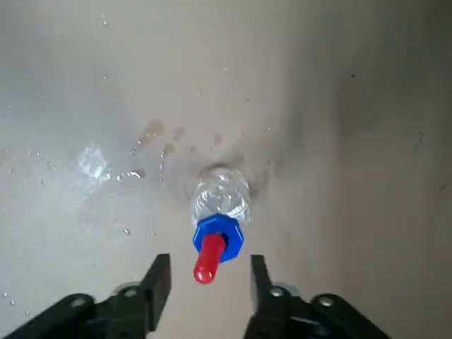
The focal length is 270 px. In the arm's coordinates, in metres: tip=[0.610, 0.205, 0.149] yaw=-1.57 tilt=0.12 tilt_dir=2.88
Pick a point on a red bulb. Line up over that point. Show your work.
Red bulb: pixel (206, 259)
Going straight down, the gripper lands at: (213, 257)
Error right in the picture ≈ -0.004 m
Error up in the picture ≈ -0.001 m
Picture right, in the arm's axes = (cos(yaw), sin(yaw)) = (cos(-1.57), sin(-1.57)) = (0.001, -1.000)
Picture up, in the arm's axes = (-sin(yaw), cos(yaw)) = (1.000, 0.001)
Move = error right × picture right + error up × picture up = -0.004 × (0.001, -1.000) + (-0.001) × (1.000, 0.001) = (-0.001, 0.004) m
Target = tip + move = (0.610, 0.205) + (-0.001, 0.004) = (0.609, 0.209) m
Distance to move = √((-0.001)² + 0.004²) = 0.004 m
Lined up to begin with (within 0.02 m)? 0.004 < 0.02, so yes
